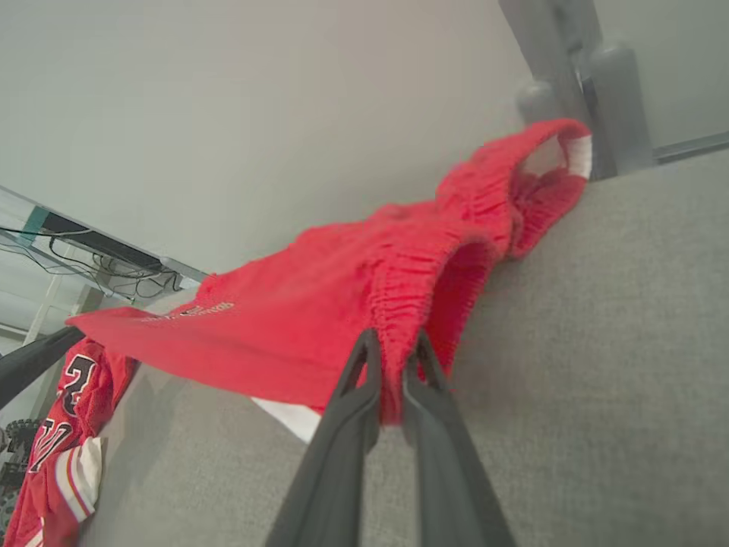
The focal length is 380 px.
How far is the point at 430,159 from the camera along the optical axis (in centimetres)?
49.3

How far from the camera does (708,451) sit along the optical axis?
0.375 ft

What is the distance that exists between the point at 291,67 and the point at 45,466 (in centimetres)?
48.8

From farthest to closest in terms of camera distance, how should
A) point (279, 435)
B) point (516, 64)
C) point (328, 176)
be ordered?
point (328, 176)
point (516, 64)
point (279, 435)

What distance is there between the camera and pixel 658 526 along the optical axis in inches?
4.45

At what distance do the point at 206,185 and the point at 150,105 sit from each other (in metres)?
0.172

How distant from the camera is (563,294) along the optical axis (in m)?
0.175

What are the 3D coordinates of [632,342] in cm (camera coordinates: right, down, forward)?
(10.9, 2.8, 14.6)

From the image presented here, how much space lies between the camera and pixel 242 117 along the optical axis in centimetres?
49.4

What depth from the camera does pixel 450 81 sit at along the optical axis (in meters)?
0.384

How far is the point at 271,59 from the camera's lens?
405 millimetres

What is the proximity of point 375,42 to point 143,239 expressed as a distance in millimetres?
822

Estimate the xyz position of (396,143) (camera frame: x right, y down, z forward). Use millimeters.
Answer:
(41, -166, 480)

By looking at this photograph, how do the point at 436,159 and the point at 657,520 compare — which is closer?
the point at 657,520

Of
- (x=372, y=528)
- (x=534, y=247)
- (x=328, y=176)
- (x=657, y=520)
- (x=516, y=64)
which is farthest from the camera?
(x=328, y=176)

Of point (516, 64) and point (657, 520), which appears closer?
point (657, 520)

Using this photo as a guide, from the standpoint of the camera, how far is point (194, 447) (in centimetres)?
29.1

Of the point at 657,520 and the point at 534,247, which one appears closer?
the point at 657,520

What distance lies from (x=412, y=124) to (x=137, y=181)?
0.529 meters

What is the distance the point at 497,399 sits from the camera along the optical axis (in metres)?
0.168

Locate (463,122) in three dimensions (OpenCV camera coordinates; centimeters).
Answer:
(11.5, -17.4, 42.9)

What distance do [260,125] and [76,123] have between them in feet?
0.993

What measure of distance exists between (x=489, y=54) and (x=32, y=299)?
8.167ft
